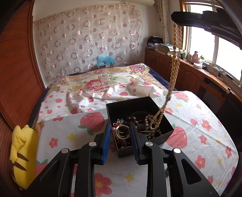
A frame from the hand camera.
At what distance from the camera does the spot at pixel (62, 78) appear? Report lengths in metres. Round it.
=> Somewhere near 1.10 metres.
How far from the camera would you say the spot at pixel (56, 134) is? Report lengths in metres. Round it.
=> Roughly 0.22 metres from the viewpoint.
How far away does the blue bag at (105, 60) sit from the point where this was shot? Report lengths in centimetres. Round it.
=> It's roughly 181 centimetres from the lens.
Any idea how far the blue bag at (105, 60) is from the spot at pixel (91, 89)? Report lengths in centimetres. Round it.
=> My estimate is 117 centimetres.
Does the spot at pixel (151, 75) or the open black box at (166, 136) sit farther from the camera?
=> The spot at pixel (151, 75).
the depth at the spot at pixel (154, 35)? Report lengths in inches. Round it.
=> Somewhere near 68 inches.
